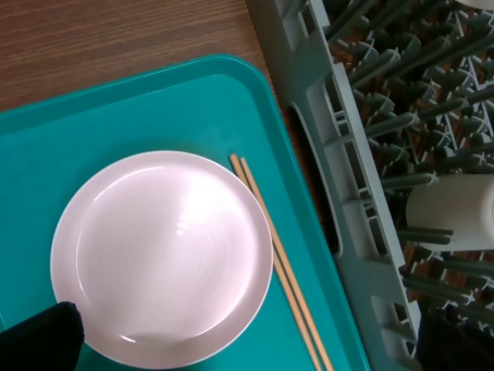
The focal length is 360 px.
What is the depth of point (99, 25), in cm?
32.1
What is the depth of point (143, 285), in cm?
31.4
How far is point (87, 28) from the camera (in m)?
0.32
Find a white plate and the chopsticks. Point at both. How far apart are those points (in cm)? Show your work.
White plate: at (163, 256), depth: about 31.9 cm
Chopsticks: at (276, 261), depth: about 34.2 cm
Difference in the image plane: about 10.4 cm
Depth difference = 34.2 - 31.9 = 2.3 cm
Total distance = sqrt(difference in the image plane^2 + depth difference^2) = sqrt(10.4^2 + 2.3^2) = 10.7 cm
